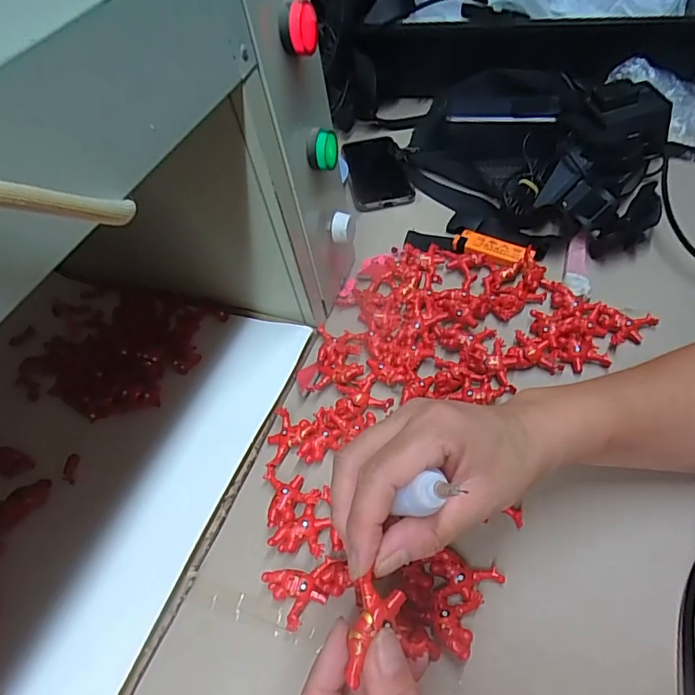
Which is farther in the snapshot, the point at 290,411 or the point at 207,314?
the point at 207,314

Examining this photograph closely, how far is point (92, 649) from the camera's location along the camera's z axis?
0.299 metres

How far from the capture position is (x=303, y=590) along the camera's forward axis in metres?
0.300

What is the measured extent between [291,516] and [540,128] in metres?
0.488

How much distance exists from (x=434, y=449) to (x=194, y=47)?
9.01 inches

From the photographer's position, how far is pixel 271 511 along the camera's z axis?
13.28 inches

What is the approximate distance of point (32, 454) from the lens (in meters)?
0.397

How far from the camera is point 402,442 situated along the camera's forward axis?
215 millimetres

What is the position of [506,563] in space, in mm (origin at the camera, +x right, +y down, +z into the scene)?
(106, 143, 300)

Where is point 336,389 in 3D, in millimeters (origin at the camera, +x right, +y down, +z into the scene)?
(-6, 38, 404)

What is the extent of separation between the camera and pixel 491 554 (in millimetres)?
304

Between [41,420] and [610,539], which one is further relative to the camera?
[41,420]

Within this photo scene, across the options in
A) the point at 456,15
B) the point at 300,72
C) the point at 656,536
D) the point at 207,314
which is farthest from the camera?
the point at 456,15

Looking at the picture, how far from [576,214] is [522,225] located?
0.051 meters

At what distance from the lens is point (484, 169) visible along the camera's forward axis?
579 millimetres

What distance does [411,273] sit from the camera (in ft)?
1.542

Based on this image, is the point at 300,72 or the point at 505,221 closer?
the point at 300,72

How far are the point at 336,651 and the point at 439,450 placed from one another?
0.097 m

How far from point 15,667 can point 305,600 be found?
0.583ft

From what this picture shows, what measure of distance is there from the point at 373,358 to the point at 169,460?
0.594 feet

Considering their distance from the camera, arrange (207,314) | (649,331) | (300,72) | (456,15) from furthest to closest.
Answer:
1. (456,15)
2. (207,314)
3. (649,331)
4. (300,72)

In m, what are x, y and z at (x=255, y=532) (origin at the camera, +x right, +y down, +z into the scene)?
(-0.063, 0.133, 0.339)

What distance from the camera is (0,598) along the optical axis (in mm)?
322
